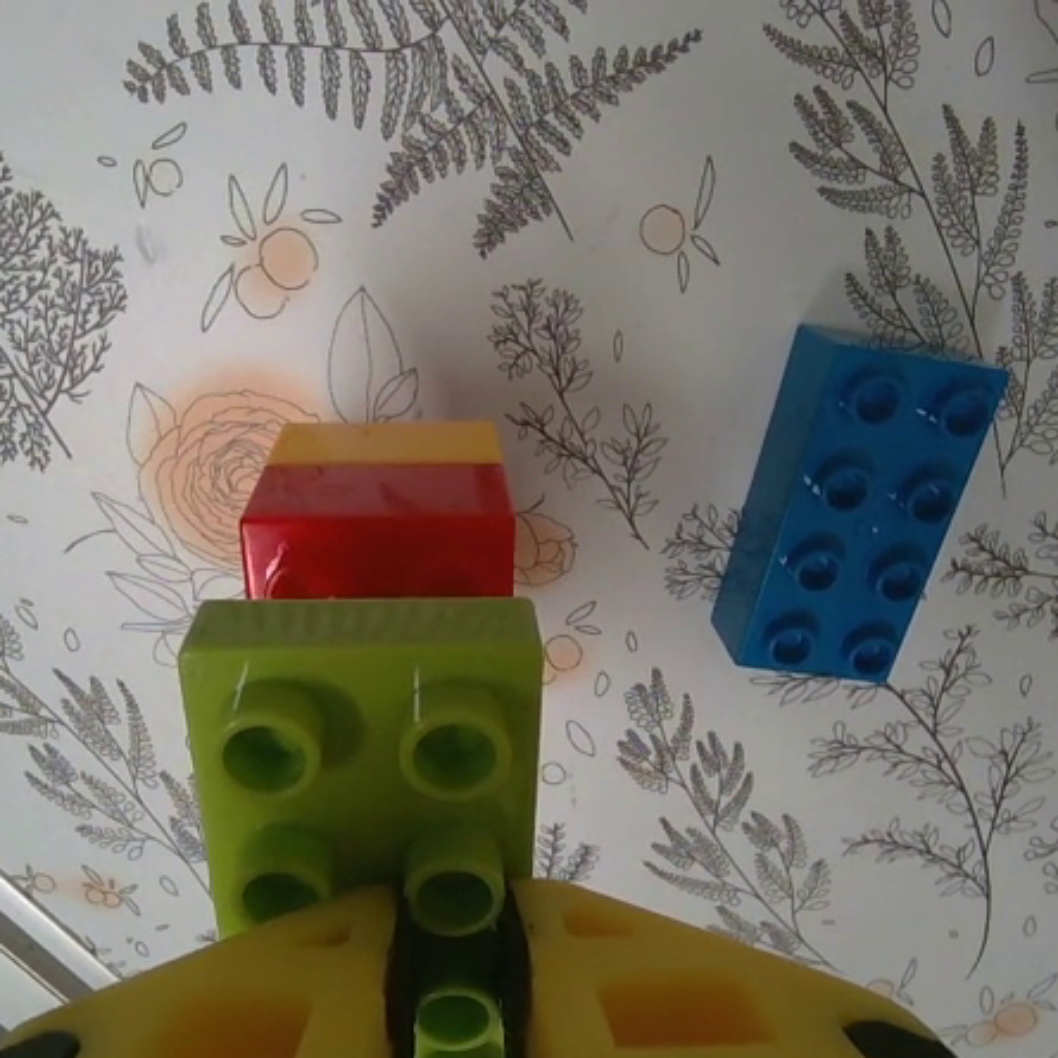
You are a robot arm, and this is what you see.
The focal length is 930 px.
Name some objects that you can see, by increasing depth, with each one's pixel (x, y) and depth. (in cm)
- red toy brick: [353, 531]; 10.8 cm
- orange toy brick: [395, 441]; 13.8 cm
- blue toy brick: [866, 457]; 16.3 cm

